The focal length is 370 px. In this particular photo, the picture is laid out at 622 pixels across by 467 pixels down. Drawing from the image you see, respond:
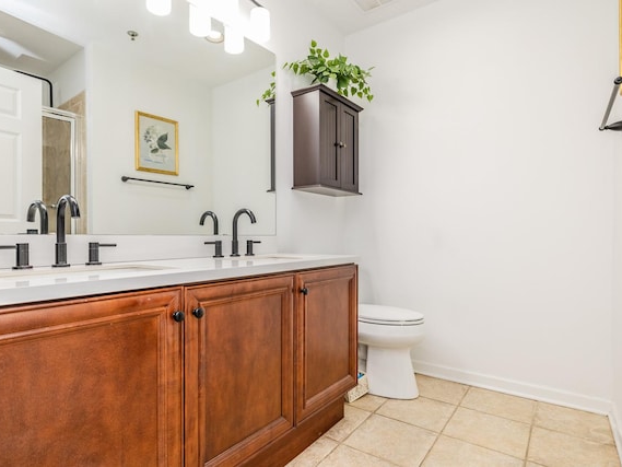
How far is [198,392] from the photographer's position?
1.07 metres

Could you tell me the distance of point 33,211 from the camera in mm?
1245

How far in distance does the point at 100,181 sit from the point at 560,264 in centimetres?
234

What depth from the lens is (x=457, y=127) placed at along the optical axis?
2.40 m

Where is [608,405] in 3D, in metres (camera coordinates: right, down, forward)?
(1.55, 0.89, 1.96)

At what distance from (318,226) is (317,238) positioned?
85mm

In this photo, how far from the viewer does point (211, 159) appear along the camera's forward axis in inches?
74.3

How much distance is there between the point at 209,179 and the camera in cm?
187

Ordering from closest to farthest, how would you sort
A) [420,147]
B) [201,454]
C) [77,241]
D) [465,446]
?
[201,454]
[77,241]
[465,446]
[420,147]

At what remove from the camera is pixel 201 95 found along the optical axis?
6.07 feet

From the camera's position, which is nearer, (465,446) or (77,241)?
(77,241)

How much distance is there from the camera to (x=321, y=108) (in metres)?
2.19

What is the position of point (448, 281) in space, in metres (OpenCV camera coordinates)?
(0.90, 0.31, 2.43)

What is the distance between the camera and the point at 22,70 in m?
1.23

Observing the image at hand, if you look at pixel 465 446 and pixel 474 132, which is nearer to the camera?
pixel 465 446

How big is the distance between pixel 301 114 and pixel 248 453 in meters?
1.78

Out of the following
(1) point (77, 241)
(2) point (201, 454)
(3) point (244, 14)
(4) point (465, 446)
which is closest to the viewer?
(2) point (201, 454)

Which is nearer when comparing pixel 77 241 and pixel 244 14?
pixel 77 241

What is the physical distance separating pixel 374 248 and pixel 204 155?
142cm

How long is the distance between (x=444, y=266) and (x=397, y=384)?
0.81 meters

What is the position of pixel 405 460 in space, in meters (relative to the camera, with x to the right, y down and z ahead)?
(0.39, 0.94, 1.53)

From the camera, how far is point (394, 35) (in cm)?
265

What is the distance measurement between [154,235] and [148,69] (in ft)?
2.44
